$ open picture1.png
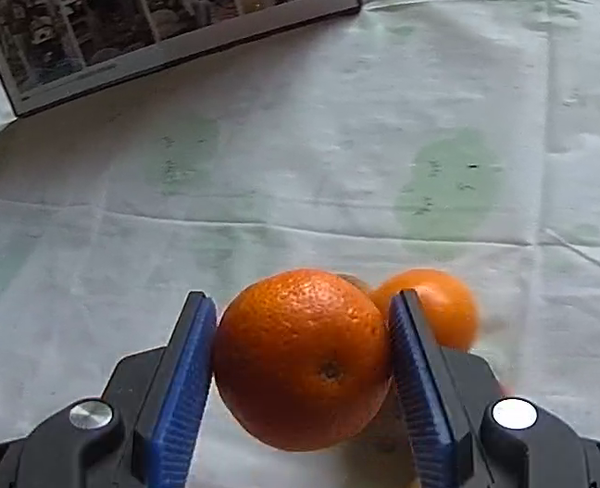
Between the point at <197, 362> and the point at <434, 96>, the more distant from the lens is the point at <434, 96>.
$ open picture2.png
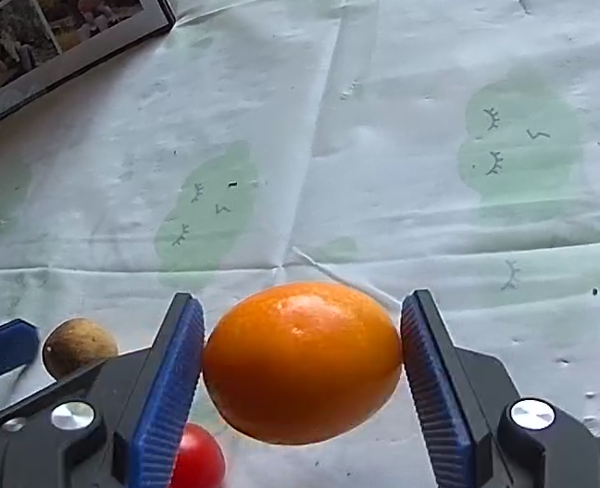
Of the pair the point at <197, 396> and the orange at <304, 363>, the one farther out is the point at <197, 396>.
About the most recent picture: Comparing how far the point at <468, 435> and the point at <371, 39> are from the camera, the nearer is the point at <468, 435>.
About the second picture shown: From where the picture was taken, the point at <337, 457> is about 15.0 centimetres away.
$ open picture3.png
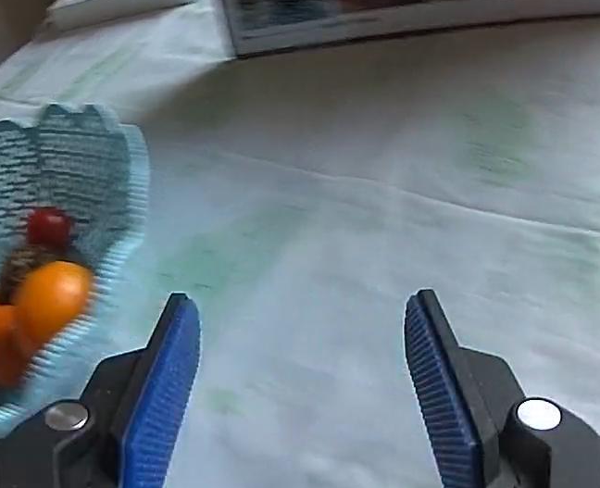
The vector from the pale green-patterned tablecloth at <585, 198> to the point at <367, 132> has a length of 11.9 centimetres.
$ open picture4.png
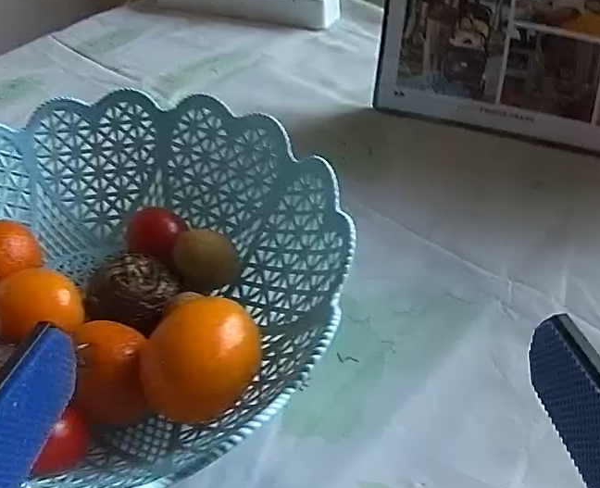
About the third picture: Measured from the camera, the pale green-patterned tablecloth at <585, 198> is 22.3 centimetres away.
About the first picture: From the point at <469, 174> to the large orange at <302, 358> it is 15.9 centimetres.
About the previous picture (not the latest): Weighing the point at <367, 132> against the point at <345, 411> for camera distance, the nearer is the point at <345, 411>.
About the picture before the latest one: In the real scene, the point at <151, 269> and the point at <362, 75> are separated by 16.9 centimetres, point to point.
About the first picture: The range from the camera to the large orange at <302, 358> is 10.9 centimetres.
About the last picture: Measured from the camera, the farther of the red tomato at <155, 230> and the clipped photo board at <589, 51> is the clipped photo board.
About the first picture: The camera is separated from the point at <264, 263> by 24.5 centimetres.
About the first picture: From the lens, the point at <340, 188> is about 26.0 centimetres away.
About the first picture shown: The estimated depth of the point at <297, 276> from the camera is 12.1 centimetres.
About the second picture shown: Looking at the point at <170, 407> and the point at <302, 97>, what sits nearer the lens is the point at <170, 407>.
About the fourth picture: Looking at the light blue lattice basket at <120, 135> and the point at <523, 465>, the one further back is the light blue lattice basket at <120, 135>.
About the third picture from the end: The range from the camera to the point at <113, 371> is 9.6 centimetres.
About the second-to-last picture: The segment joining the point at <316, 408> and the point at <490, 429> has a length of 12.8 centimetres.
